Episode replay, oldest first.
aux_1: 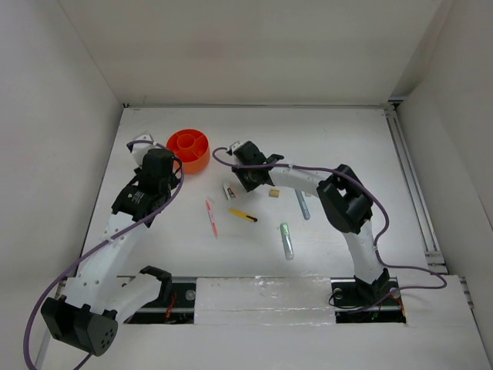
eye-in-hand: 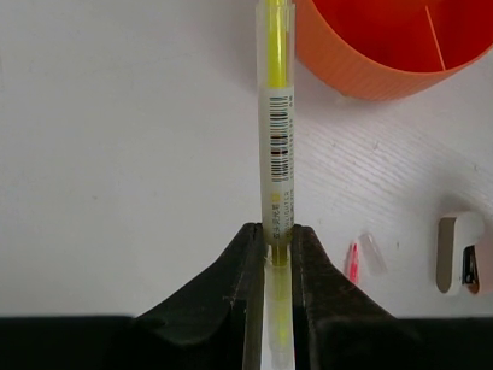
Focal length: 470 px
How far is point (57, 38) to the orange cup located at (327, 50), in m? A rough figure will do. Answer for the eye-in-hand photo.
about 0.20 m
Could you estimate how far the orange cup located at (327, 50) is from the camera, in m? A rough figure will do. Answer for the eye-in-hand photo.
about 0.29 m
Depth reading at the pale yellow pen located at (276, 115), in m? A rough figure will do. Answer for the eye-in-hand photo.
about 0.12 m
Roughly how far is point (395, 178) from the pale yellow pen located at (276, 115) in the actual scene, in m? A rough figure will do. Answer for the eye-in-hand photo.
about 0.27 m
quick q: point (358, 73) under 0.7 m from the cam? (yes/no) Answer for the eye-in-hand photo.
yes
